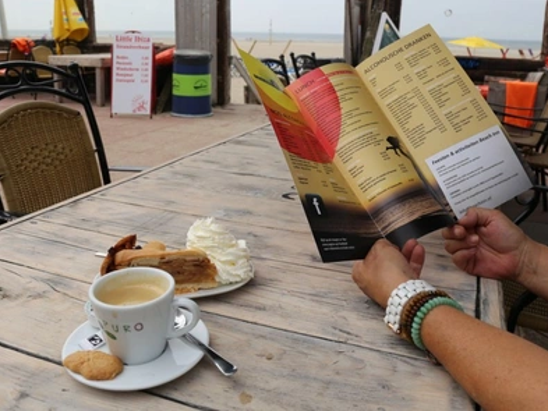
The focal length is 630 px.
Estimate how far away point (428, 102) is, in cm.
80.2
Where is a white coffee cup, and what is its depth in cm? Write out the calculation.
Position in the image: (140, 312)
Endpoints: (91, 286), (181, 335)
Size in pixels = √((181 − 91)² + (335 − 286)²) = 102 px
Physical size ≈ 9.1 cm
Depth = focal length × physical size ÷ size in pixels = 630 × 9.1 ÷ 102 = 56.2 cm
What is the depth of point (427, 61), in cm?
80.5
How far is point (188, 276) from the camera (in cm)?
68.7
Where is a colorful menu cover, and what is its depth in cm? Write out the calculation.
Position in the image: (388, 145)
Endpoints: (274, 128), (522, 162)
Size in pixels = √((522 − 274)² + (162 − 128)²) = 250 px
Physical size ≈ 30.8 cm
Depth = focal length × physical size ÷ size in pixels = 630 × 30.8 ÷ 250 = 77.6 cm
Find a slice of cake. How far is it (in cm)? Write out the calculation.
Position in the image: (163, 259)
Endpoints: (109, 251), (215, 275)
Size in pixels = √((215 − 109)² + (275 − 251)²) = 109 px
Physical size ≈ 11.8 cm
Depth = focal length × physical size ÷ size in pixels = 630 × 11.8 ÷ 109 = 68.2 cm
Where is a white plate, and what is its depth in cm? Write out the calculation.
Position in the image: (147, 371)
Endpoints: (62, 360), (201, 357)
Size in pixels = √((201 − 62)² + (360 − 357)²) = 139 px
Physical size ≈ 12.4 cm
Depth = focal length × physical size ÷ size in pixels = 630 × 12.4 ÷ 139 = 56.2 cm
